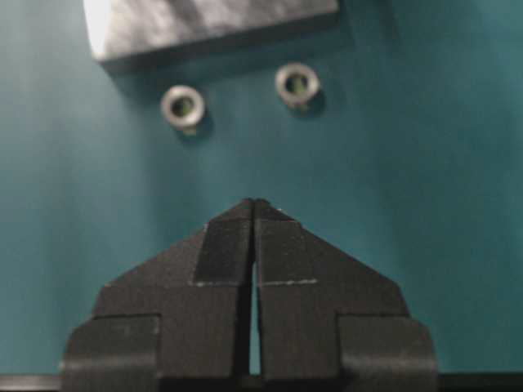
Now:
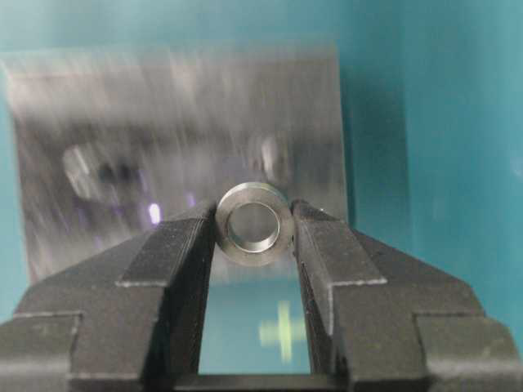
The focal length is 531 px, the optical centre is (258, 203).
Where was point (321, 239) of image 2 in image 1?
on the gripper
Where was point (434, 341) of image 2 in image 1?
on the gripper
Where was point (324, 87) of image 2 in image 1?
out of view
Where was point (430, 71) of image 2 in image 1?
out of view
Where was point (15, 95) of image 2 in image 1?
out of view
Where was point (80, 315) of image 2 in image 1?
on the gripper
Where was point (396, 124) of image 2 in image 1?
out of view
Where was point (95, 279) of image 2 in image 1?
on the gripper
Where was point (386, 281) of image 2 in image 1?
on the gripper
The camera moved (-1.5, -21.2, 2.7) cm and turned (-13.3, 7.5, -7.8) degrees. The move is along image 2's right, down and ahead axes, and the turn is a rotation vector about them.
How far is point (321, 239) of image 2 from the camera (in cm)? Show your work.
Same point in image 1: it moves with the camera, so can't triangulate
Depth: about 11.7 cm
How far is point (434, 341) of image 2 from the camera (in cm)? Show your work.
Same point in image 1: it moves with the camera, so can't triangulate
Depth: about 7.7 cm
